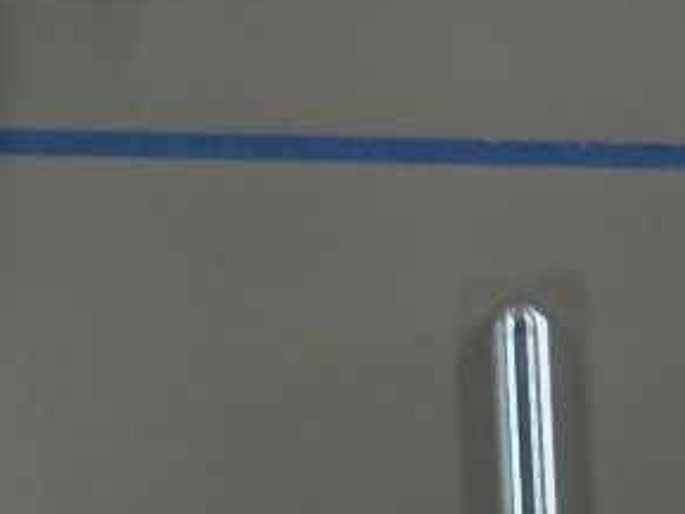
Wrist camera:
- depth to point (164, 31): 419 mm.
- point (660, 105) range from camera: 401 mm.
- camera depth of point (655, 261): 401 mm.
- depth of point (465, 164): 408 mm.
- camera depth of point (114, 46): 421 mm.
